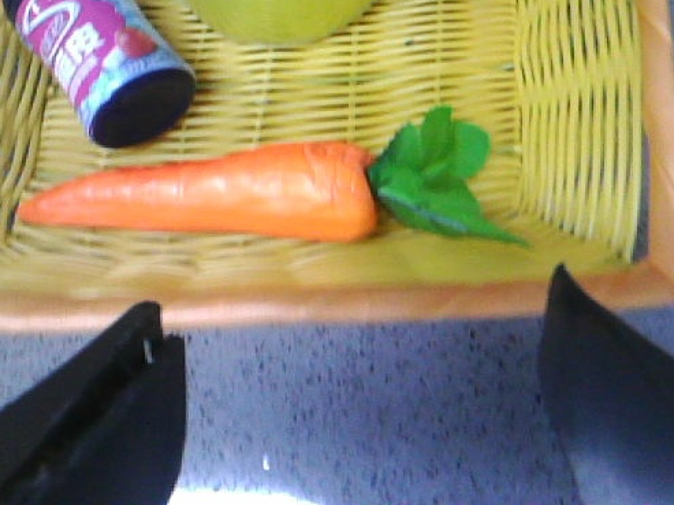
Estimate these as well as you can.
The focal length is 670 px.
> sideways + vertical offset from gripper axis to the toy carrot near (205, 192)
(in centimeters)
You'd move 5.6 cm left and 2.9 cm down.
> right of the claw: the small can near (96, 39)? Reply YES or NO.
NO
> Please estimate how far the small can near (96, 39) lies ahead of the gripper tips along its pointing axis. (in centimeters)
About 16.2 cm.
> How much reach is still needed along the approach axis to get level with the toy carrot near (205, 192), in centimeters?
13.4 cm more.
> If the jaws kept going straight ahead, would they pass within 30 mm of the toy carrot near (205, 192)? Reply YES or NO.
NO
